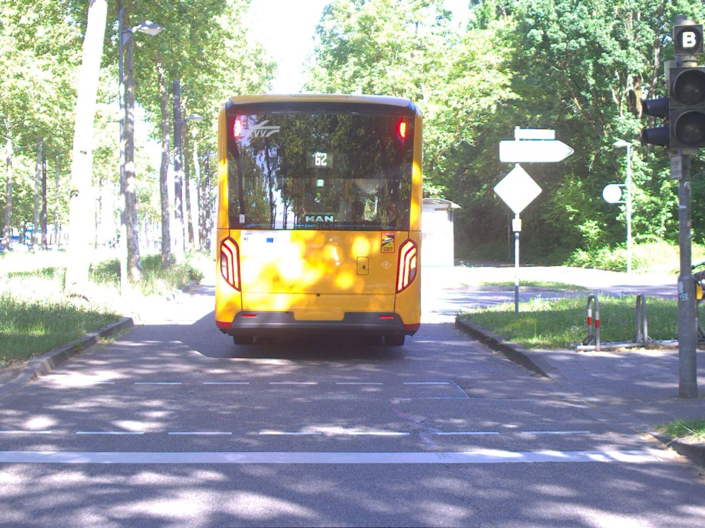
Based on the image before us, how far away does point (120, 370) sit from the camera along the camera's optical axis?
57.1 ft

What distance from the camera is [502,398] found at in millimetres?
14778

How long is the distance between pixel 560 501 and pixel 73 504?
2.87 metres

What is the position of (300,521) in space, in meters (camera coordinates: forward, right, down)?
(8.25, -0.29, 1.40)

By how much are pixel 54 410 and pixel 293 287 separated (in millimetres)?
4925

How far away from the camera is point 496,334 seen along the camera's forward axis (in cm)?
2214

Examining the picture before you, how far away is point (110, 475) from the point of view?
9869 millimetres

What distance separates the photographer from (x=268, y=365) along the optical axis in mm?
18303

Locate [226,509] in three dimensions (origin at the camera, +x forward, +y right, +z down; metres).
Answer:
(8.69, -0.73, 1.41)

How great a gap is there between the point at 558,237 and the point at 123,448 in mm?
60454

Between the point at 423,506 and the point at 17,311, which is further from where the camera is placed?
the point at 17,311

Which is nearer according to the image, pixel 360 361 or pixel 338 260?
pixel 338 260

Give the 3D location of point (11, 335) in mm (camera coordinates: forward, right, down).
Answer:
(20930, -4731, 986)

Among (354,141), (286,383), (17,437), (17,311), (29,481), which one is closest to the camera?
(29,481)

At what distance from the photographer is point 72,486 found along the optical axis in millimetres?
9472

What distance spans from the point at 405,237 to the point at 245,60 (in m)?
37.9

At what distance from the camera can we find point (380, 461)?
10.5 meters

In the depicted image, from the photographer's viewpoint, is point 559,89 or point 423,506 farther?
point 559,89

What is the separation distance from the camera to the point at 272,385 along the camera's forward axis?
15.9 metres

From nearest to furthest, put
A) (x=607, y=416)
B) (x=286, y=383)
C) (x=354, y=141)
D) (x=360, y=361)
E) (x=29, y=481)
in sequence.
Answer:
(x=29, y=481) → (x=607, y=416) → (x=286, y=383) → (x=354, y=141) → (x=360, y=361)

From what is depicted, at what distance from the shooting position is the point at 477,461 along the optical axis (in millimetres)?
10579

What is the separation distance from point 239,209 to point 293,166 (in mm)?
816

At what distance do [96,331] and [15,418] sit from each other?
8.98m
